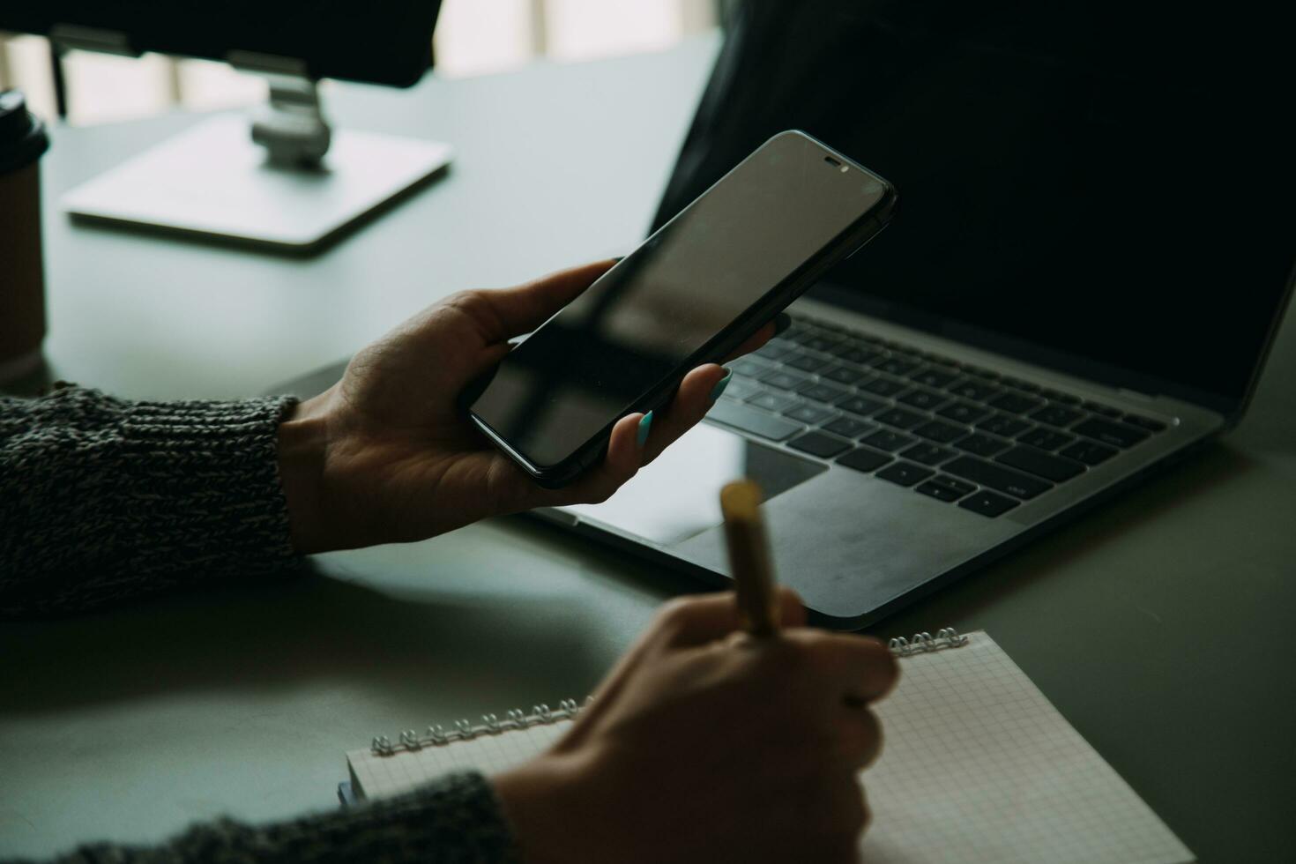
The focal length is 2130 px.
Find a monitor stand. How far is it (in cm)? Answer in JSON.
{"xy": [261, 175], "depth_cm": 99.8}
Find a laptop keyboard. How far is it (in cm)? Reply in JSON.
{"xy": [921, 417], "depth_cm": 74.9}
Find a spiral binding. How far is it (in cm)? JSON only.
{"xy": [572, 705], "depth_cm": 60.3}
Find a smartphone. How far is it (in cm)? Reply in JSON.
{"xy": [678, 302], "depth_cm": 68.3}
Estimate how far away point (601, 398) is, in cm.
67.0
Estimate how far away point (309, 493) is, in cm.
70.0
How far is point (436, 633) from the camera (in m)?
0.66
